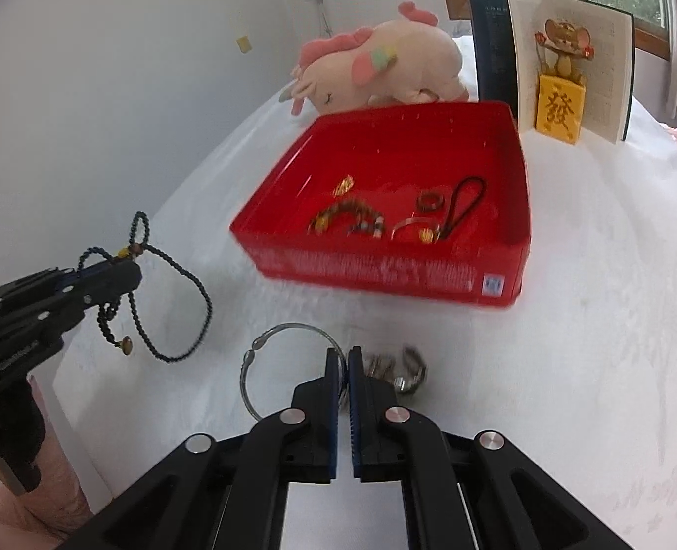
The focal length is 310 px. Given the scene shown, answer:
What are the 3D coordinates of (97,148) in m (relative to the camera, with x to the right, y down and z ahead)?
(-0.915, -0.482, 0.808)

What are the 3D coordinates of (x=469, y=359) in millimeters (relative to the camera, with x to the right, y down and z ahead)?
(92, 59, 194)

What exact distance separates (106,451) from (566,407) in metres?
0.452

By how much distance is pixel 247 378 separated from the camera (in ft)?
0.796

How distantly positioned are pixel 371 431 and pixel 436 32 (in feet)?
1.752

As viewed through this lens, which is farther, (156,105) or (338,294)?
(156,105)

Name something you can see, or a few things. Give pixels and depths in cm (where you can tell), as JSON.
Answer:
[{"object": "white bedsheet", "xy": [589, 337], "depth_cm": 16.4}, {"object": "red box", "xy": [391, 267], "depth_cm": 21.7}, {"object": "silver bangle", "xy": [263, 366]}, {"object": "dark bead necklace", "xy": [163, 282]}, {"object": "yellow block", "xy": [559, 109], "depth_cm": 28.0}]

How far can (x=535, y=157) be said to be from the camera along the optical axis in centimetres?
29.7

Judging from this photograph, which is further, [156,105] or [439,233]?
[156,105]

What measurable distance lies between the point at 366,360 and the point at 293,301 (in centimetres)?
9.4

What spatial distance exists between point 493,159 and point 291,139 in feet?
1.154

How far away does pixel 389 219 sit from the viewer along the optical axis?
0.993ft

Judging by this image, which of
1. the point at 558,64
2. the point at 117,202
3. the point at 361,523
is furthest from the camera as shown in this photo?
the point at 117,202

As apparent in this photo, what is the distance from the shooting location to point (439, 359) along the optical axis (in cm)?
20.2

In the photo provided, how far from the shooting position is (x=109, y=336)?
149mm

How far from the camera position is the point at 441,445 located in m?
0.065

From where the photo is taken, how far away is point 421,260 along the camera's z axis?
199 millimetres

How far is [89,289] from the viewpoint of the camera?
0.413 ft
